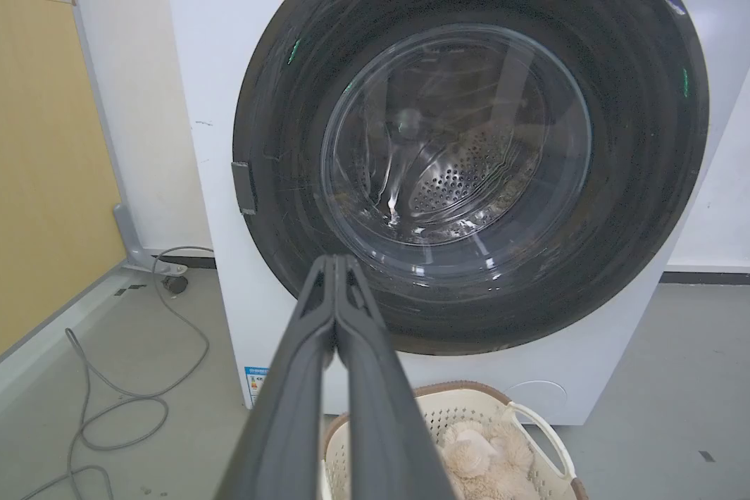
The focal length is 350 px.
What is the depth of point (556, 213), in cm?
42.3
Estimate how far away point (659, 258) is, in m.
0.425
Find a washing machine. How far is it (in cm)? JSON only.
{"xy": [466, 141], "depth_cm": 42.7}
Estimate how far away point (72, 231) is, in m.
0.851
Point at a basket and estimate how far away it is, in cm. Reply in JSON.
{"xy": [453, 402], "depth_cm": 52.9}
